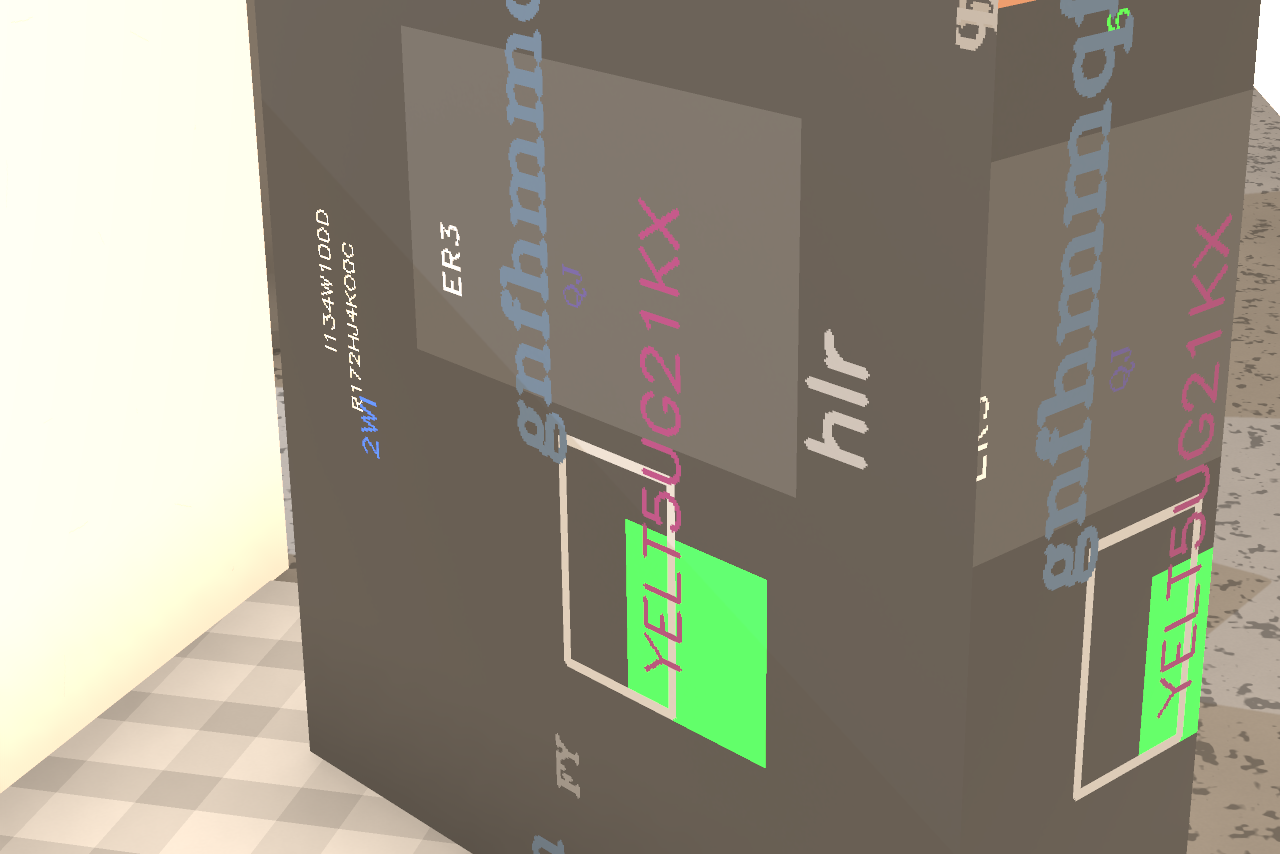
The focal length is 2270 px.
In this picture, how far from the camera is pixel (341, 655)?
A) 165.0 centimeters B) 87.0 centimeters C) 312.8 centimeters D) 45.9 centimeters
D) 45.9 centimeters
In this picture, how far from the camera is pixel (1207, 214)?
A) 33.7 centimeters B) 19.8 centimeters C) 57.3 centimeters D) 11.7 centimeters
A) 33.7 centimeters
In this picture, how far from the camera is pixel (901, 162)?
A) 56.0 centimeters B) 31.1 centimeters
B) 31.1 centimeters
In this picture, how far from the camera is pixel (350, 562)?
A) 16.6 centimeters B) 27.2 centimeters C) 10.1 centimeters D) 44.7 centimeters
D) 44.7 centimeters
